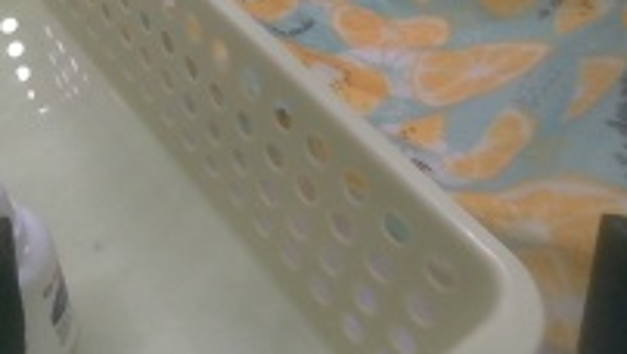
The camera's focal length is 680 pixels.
distance camera the surface at column 1, row 321
(Unit: metres) Answer in JSON.

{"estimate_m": 0.082}

Which one is closer up, the surface at column 603, row 330 or the dropper bottle at pixel column 45, row 290? Answer in JSON.

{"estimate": "surface at column 603, row 330"}

Compared to the surface at column 315, row 163, how much farther from the lens is the surface at column 13, row 82? (Unit: metres) Answer in JSON.

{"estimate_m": 0.089}

Depth to the surface at column 355, row 13, please. (Unit: metres) Answer in JSON.

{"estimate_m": 0.325}

In this photo, does the surface at column 110, row 69 lie less than 0.1 m from the point the shot was taken from? Answer in JSON.

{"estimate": false}

From this vantage point, how far off is the surface at column 262, row 141? (Unit: metres) Answer in JSON.

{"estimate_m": 0.198}

